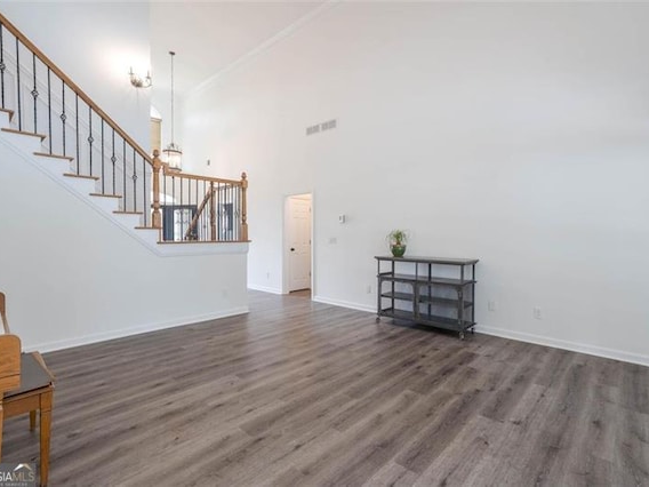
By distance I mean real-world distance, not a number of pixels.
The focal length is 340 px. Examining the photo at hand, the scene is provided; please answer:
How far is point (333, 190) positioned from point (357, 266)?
154 cm

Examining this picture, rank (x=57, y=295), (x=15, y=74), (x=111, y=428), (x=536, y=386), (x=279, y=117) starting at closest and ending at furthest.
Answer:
(x=111, y=428) → (x=536, y=386) → (x=57, y=295) → (x=15, y=74) → (x=279, y=117)

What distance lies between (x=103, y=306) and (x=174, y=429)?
2.67 metres

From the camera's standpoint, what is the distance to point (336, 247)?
6.57 m

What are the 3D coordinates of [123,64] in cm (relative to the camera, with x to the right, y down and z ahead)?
(-350, -312, 606)

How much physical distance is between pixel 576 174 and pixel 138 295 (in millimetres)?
5711

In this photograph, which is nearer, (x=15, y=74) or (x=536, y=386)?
(x=536, y=386)

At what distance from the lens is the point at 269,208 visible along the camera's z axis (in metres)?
7.91

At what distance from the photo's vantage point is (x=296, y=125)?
721cm

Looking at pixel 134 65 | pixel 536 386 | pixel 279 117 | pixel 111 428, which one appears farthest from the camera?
pixel 279 117

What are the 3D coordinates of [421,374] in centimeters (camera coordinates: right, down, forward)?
(95, 129, 337)

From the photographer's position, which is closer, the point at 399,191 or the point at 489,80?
the point at 489,80

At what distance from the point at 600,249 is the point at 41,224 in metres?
6.29

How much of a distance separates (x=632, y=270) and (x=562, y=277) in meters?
0.64

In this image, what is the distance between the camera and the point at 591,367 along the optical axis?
3541 mm

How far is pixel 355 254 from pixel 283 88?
13.2 feet

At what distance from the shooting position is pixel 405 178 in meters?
5.49

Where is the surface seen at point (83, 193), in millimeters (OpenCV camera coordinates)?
(-2886, -599, 4178)

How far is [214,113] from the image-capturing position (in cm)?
953

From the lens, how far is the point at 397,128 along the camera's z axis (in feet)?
18.2

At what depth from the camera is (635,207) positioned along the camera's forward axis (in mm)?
3625

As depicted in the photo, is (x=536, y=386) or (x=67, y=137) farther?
(x=67, y=137)

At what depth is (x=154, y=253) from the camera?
4.85 metres
